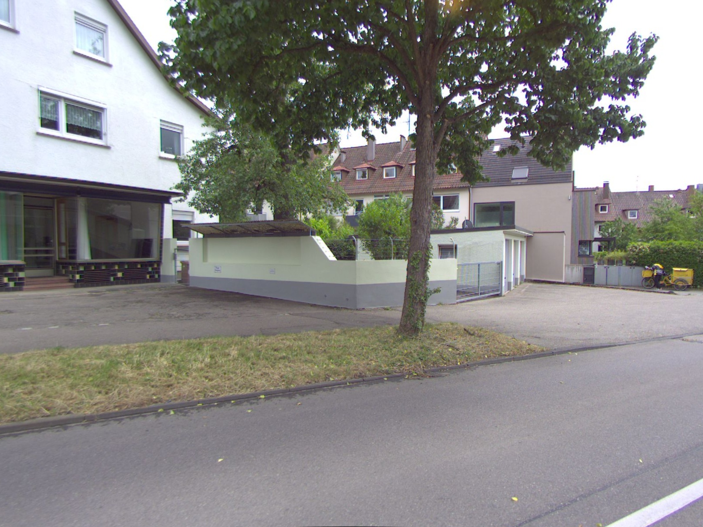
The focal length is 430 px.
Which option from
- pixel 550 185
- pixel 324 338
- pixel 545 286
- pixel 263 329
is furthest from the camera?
pixel 550 185

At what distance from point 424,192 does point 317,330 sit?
3016 millimetres

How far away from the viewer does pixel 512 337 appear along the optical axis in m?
7.55

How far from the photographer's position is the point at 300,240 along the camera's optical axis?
39.3ft

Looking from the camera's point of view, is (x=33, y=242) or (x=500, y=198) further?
(x=500, y=198)

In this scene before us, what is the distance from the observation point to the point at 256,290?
12.9m

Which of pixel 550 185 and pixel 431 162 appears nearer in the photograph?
pixel 431 162

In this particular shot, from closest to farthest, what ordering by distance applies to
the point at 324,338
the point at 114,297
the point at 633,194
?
the point at 324,338
the point at 114,297
the point at 633,194

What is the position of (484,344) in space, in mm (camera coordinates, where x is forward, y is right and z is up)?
(7024, 2170, -1275)

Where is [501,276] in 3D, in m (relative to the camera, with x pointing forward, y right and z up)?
(18.00, 6.28, -0.51)

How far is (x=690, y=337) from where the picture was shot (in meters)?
9.17

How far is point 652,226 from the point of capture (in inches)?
1720

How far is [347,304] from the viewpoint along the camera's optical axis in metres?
11.2

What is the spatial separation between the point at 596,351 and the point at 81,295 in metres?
11.5

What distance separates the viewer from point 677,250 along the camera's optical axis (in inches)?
1031

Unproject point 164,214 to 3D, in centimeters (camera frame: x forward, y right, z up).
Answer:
(1695, -729, 185)

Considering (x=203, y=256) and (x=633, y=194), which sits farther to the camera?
(x=633, y=194)

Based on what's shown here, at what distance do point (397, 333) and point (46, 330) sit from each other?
578 centimetres

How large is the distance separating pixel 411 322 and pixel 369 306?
4016 mm

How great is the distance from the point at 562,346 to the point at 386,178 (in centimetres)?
3227

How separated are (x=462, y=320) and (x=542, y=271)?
15.9 m

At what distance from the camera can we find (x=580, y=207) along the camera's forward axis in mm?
31465

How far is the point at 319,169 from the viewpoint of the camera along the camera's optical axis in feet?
43.5
